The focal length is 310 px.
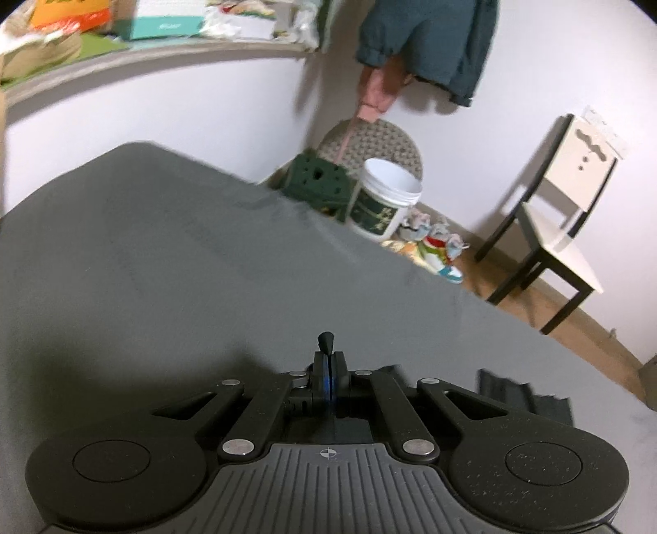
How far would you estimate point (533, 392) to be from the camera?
28.2 centimetres

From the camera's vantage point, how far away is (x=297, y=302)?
0.26 m

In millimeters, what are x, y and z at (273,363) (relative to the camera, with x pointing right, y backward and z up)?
(-39, -217, -58)

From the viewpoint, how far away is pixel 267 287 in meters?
0.26

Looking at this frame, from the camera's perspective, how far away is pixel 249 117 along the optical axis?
73.0 centimetres

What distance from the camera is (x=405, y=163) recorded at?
4.205ft

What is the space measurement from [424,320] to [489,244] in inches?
49.20

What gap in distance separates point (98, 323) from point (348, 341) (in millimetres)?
201

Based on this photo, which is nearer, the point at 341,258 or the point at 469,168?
the point at 341,258

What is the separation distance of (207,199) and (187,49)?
308 millimetres

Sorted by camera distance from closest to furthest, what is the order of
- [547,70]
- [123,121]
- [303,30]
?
1. [123,121]
2. [303,30]
3. [547,70]

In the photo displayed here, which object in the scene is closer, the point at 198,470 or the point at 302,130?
the point at 198,470

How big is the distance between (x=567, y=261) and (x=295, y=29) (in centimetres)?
118.0

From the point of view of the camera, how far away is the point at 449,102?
1.07 metres

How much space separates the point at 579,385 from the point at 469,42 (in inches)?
43.10

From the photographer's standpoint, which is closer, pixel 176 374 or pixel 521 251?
pixel 176 374

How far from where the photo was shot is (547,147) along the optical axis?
1023 millimetres

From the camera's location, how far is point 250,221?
1.013 ft

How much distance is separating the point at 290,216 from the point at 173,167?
0.545 feet

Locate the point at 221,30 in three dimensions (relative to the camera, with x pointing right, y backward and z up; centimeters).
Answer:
(-20.1, -41.3, 48.2)

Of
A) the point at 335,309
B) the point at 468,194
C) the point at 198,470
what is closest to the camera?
the point at 198,470

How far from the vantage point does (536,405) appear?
26.9 cm

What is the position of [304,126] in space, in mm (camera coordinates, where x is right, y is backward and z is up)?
(-91, -1158, 649)
